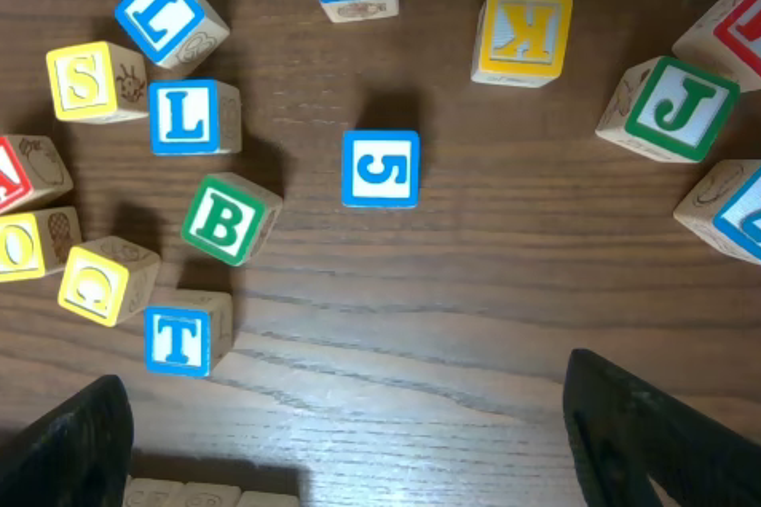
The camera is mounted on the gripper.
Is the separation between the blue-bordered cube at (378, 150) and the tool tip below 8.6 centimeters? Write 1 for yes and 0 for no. 0
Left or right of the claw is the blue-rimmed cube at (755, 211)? Right
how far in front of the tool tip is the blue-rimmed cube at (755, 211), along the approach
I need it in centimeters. 10 centimeters
